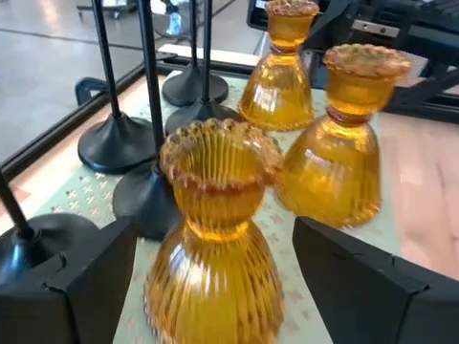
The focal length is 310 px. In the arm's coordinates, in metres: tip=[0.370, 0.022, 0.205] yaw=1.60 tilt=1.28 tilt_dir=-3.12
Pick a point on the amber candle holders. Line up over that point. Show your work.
Amber candle holders: at (213, 238)
Going straight down, the gripper lands at: (216, 231)
Gap right in the image: about -0.002 m
Gap up in the image: about -0.005 m
Image right, in the arm's axes = (cos(yaw), sin(yaw)) = (cos(1.60), sin(1.60)) = (-0.029, 1.000)
Image up, in the arm's axes = (-sin(yaw), cos(yaw)) = (-1.000, -0.029)
Move = gap right * image right + gap up * image up = -0.002 * (-0.029, 1.000) + (-0.005) * (-1.000, -0.029) = (0.005, -0.002) m
Target = tip + move = (0.370, 0.022) + (0.005, -0.002) = (0.375, 0.020) m
Distance to move = sqrt(0.005^2 + (-0.002)^2) = 0.005 m
Lined up to begin with (within 0.02 m)? 0.005 < 0.02, so yes
